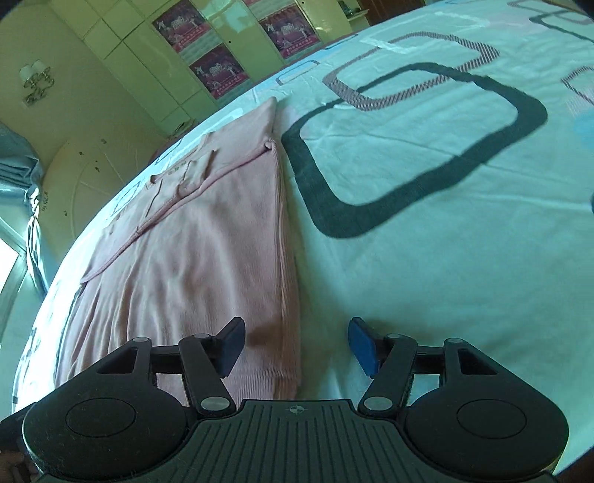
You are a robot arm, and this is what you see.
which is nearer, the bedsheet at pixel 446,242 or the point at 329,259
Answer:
The bedsheet at pixel 446,242.
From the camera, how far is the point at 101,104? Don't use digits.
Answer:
One thousand five hundred fifty-three millimetres.
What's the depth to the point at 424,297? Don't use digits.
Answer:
One hundred forty-seven millimetres.
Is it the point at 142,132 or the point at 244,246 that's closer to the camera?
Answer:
The point at 244,246.
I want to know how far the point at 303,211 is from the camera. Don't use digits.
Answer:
Two hundred forty-seven millimetres.
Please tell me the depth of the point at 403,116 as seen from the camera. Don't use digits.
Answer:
Two hundred fifty-three millimetres.
